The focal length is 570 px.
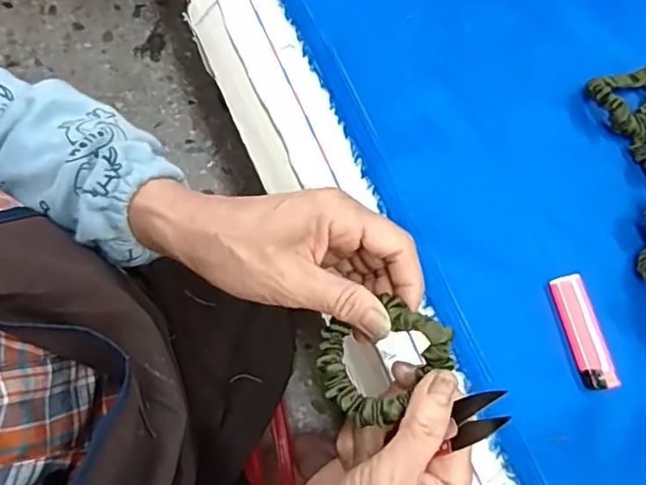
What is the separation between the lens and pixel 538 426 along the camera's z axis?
14.86 inches

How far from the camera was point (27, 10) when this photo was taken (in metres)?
1.353

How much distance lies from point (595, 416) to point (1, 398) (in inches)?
13.97

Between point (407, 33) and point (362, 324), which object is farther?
point (407, 33)

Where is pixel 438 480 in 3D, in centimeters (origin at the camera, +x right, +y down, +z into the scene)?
(5.6, 11.6, 27.5)

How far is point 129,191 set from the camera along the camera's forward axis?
298 mm

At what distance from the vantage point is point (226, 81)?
440mm

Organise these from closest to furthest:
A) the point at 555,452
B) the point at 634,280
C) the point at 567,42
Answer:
the point at 555,452 → the point at 634,280 → the point at 567,42

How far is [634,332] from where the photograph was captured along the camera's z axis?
1.348ft

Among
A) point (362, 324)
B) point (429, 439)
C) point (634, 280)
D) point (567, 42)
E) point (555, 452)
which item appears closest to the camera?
point (429, 439)

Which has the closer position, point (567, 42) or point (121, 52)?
point (567, 42)

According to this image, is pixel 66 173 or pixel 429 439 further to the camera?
pixel 66 173

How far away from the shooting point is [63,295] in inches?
10.23

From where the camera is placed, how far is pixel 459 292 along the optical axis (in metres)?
0.411

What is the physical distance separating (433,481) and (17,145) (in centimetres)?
28.0

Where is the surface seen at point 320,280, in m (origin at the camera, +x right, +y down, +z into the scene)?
(-0.001, 0.019, 0.279)

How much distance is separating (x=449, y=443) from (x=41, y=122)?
0.277 m

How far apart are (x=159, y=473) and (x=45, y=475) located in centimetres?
5.3

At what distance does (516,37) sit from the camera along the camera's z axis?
18.41 inches

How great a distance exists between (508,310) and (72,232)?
293 mm

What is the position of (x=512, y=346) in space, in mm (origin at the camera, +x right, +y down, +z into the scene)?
(135, 74, 399)

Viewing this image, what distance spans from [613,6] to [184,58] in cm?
101.9

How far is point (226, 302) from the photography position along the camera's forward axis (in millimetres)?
572
